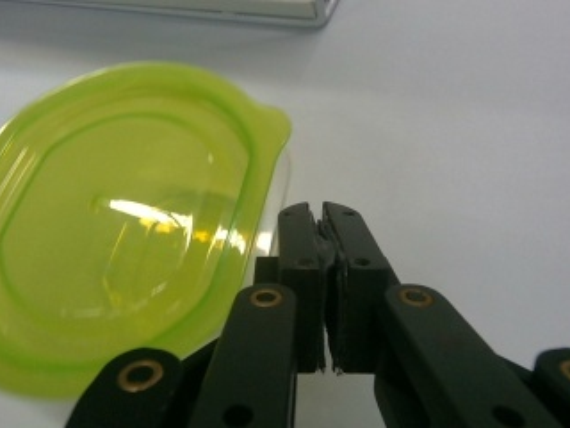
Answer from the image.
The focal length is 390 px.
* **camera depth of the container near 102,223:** 7.0 in
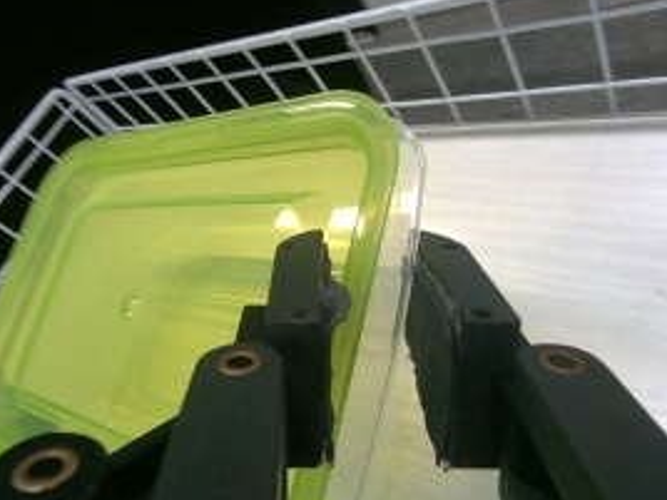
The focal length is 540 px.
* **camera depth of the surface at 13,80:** 42.6 in
